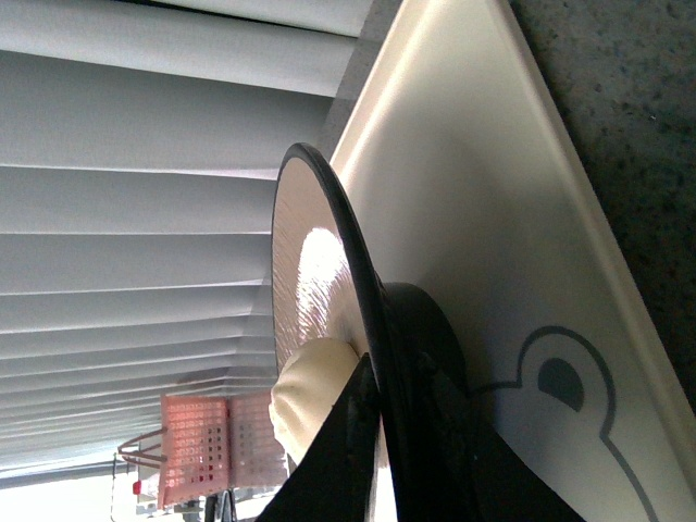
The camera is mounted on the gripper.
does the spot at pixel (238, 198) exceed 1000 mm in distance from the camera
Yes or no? No
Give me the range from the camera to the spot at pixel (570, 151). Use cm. 11.4 cm
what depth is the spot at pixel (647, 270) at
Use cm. 10.2 cm
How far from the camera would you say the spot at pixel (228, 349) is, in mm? 1003 mm
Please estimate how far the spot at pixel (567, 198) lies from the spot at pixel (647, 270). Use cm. 2.6 cm
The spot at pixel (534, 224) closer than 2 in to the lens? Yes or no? No
